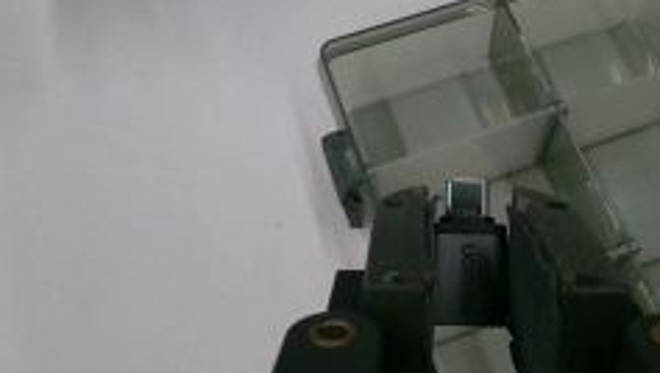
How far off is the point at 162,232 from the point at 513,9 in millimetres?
152

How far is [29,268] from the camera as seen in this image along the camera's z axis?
239 mm

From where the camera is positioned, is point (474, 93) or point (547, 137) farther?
point (474, 93)

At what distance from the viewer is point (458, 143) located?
0.598ft

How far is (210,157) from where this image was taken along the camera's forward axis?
0.244 metres

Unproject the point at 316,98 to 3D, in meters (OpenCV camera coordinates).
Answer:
(-0.005, -0.035, 0.246)

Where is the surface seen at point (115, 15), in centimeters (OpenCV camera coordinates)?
(-9.2, -7.5, 27.9)

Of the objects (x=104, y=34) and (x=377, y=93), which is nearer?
(x=377, y=93)

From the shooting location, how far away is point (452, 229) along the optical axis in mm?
102

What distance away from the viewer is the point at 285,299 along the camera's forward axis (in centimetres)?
21.7

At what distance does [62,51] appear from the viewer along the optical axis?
0.905 ft

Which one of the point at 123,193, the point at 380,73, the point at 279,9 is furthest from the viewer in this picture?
the point at 279,9

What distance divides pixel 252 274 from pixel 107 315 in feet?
0.174

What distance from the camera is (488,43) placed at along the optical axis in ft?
0.730

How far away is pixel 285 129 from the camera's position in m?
0.243

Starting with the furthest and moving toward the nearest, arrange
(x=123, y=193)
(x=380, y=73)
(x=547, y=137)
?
(x=123, y=193) → (x=380, y=73) → (x=547, y=137)

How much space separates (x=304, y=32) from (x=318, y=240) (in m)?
0.093

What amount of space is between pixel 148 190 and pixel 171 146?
0.020 meters

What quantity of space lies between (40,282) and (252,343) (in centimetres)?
8.4

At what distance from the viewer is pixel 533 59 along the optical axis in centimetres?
19.1

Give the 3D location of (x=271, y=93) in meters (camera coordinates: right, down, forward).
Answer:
(-0.023, -0.038, 0.251)

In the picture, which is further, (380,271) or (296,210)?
(296,210)
